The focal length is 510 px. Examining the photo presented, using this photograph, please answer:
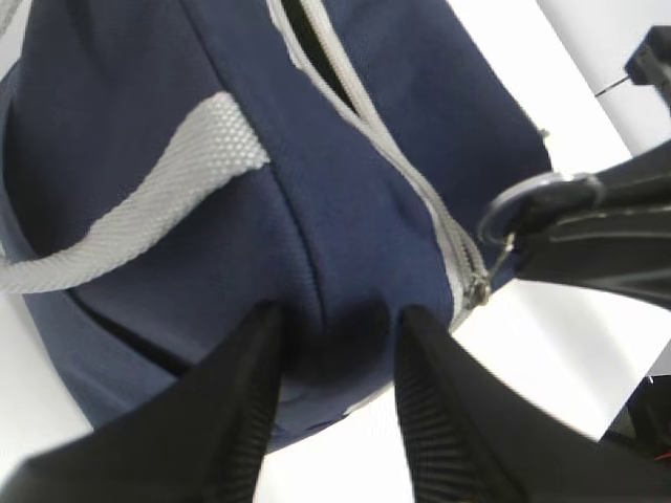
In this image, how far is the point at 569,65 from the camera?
25.17 inches

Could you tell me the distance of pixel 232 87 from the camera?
4.24 inches

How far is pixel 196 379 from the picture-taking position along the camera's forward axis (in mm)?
81

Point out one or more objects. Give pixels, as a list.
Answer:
- grey strap handle [158,204]

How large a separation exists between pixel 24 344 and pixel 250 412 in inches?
9.90

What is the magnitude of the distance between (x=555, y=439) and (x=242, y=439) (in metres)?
0.043

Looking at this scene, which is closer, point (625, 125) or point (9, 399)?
point (9, 399)

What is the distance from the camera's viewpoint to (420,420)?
9.7 cm

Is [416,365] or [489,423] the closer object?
[489,423]

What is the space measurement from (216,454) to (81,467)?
0.014 metres

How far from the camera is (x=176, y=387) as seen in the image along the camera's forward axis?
0.079 m

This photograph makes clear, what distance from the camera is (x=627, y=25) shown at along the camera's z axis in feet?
1.939

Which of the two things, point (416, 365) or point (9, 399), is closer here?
point (416, 365)

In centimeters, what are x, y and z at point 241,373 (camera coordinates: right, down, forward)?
(-1.5, 2.3, 8.4)

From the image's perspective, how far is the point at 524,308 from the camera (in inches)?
18.48

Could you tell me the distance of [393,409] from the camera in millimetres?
369

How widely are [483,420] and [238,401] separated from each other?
0.035 m

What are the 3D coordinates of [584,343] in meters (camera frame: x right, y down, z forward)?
(0.235, 0.103, 0.490)
